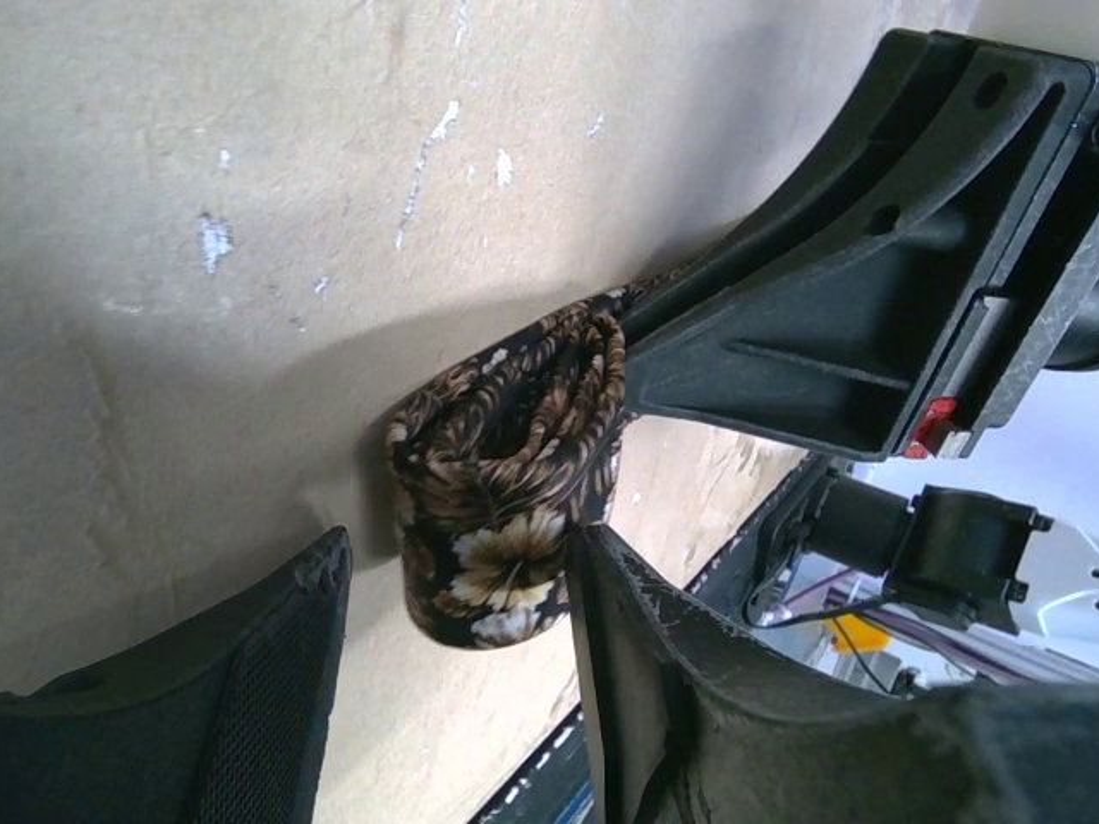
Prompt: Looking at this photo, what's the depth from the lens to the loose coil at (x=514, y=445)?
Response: I'd estimate 15.3 cm.

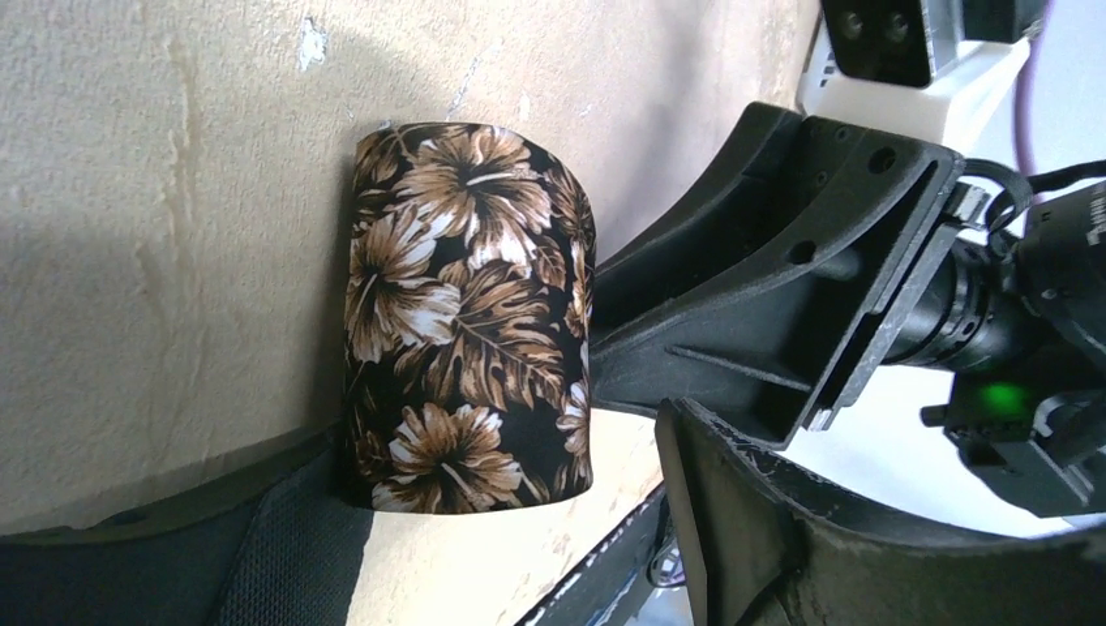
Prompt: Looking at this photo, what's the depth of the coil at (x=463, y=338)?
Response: I'd estimate 10.7 cm.

